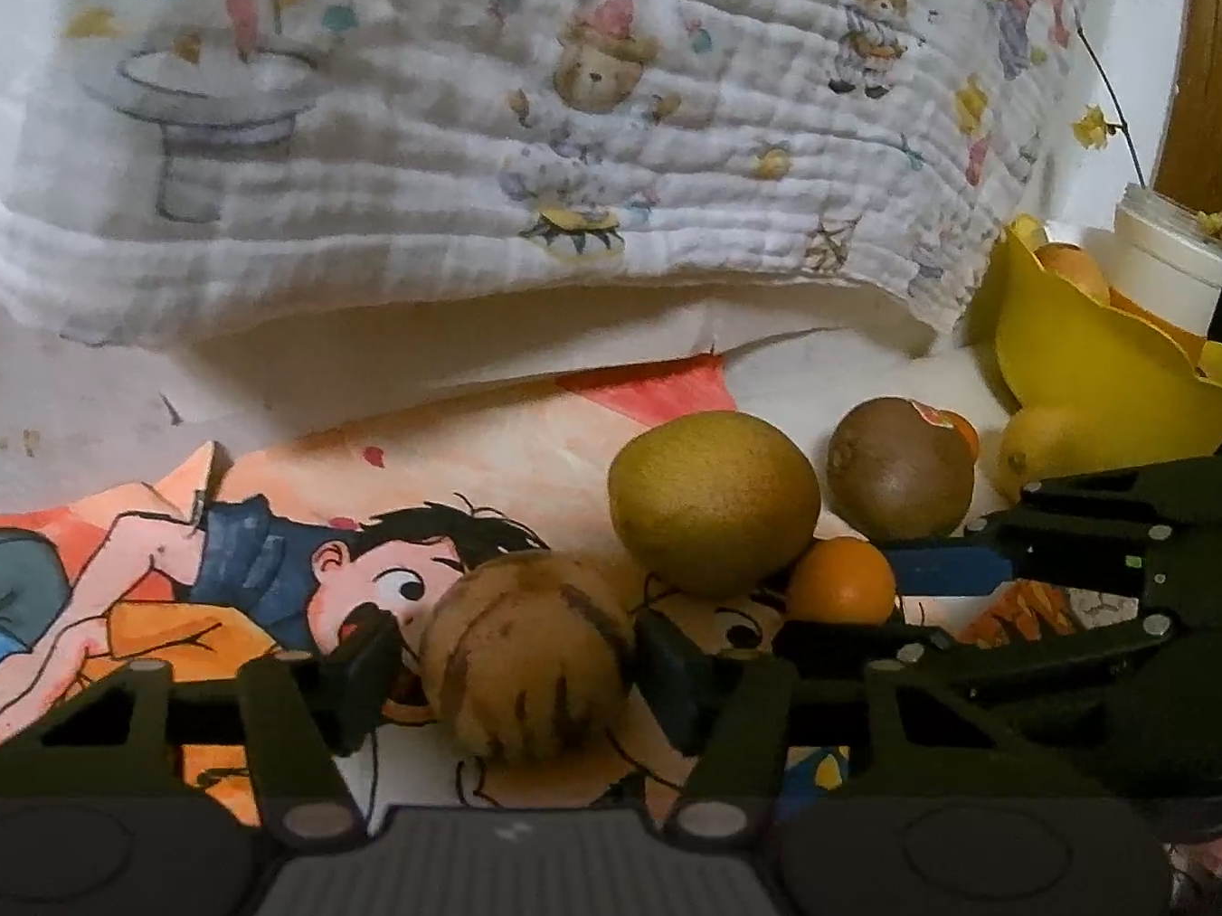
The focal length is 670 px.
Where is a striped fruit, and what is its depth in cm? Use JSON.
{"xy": [526, 646], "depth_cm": 13.2}
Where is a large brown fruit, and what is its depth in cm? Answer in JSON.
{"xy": [898, 466], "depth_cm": 20.7}
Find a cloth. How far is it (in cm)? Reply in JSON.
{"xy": [240, 78], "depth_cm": 8.6}
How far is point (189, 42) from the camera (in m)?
0.076
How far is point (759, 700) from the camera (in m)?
0.086
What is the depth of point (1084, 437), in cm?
22.0
